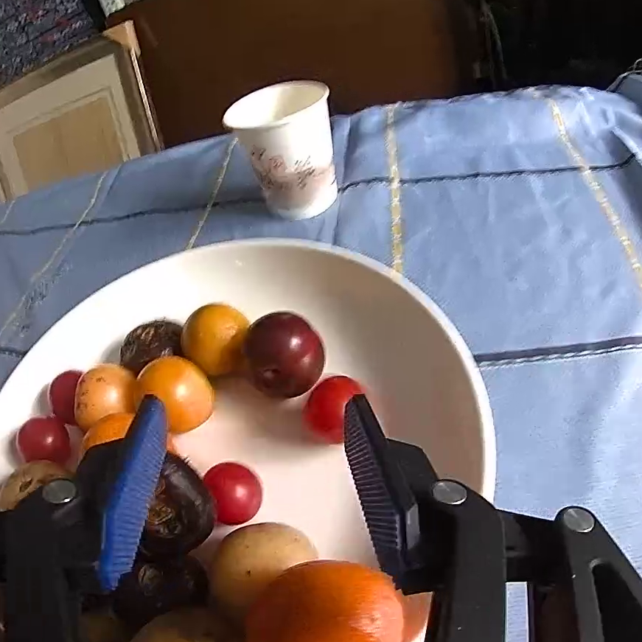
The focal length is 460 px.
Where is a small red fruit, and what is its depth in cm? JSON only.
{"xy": [332, 407], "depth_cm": 18.6}
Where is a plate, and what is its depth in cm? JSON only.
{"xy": [402, 290], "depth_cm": 20.6}
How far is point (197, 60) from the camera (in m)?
1.059
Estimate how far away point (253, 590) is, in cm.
12.7
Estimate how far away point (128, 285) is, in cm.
27.4
